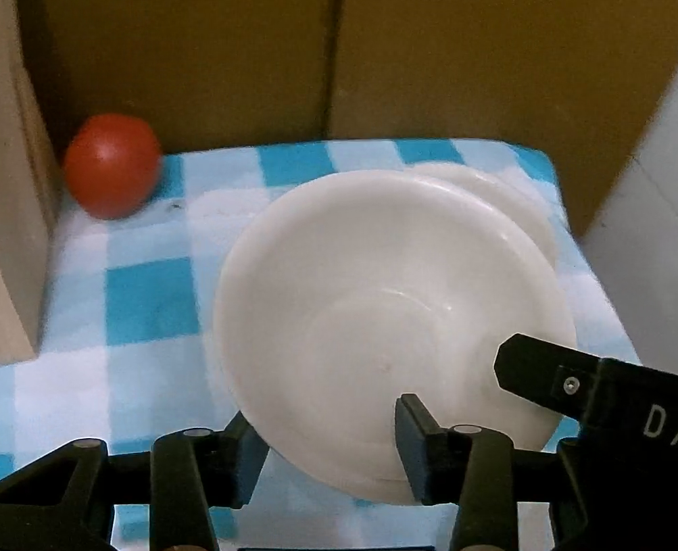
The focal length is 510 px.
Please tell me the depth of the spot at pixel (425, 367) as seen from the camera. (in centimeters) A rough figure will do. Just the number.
18
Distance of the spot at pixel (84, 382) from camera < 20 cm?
no
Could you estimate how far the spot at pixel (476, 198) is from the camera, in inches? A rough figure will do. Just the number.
7
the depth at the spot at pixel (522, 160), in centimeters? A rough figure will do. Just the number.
42
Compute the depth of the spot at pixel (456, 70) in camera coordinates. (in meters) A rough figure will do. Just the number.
0.37
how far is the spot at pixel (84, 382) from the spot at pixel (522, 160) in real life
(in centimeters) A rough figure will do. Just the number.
39
